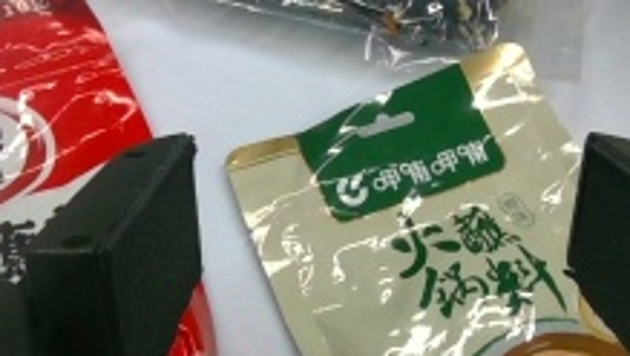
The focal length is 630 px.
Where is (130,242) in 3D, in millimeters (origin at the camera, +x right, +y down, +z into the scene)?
(-24, 9, 83)

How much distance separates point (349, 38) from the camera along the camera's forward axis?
0.303m

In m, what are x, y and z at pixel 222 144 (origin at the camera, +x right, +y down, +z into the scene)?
(-0.037, -0.013, 0.258)

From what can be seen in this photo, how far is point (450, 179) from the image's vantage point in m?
0.237

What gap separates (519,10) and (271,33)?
0.118m

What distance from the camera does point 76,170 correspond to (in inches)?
9.51

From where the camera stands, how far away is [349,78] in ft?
0.937

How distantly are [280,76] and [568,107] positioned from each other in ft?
0.431

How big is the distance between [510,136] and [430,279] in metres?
0.076

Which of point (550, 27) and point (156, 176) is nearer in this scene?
point (156, 176)

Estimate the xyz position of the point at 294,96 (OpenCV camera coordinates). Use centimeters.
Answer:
(-0.8, -3.6, 27.8)

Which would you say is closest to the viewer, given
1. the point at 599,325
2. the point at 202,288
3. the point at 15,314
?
the point at 15,314

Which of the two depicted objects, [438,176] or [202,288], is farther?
[438,176]

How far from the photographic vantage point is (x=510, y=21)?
28.8cm

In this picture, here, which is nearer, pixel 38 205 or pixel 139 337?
pixel 139 337

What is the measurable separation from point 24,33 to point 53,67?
22 millimetres

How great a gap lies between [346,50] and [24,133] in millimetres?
143

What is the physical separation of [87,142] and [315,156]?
3.51 inches

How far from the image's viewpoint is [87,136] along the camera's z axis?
0.251 meters

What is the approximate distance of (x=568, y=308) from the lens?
192mm

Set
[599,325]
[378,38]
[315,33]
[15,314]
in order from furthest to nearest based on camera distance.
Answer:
1. [315,33]
2. [378,38]
3. [599,325]
4. [15,314]

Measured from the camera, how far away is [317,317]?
0.206 m

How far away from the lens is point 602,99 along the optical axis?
0.284 metres
